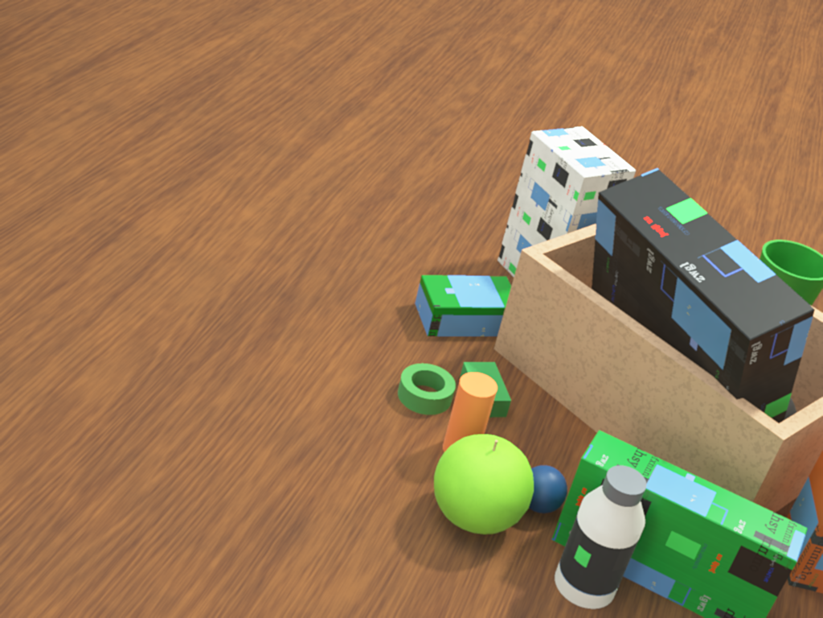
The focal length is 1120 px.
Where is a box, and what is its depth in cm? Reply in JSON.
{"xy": [699, 290], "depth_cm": 91.4}
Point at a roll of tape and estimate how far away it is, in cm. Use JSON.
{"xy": [422, 397], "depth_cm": 101.5}
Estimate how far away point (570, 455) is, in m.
1.02
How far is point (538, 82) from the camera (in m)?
1.70
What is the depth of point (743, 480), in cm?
93.6
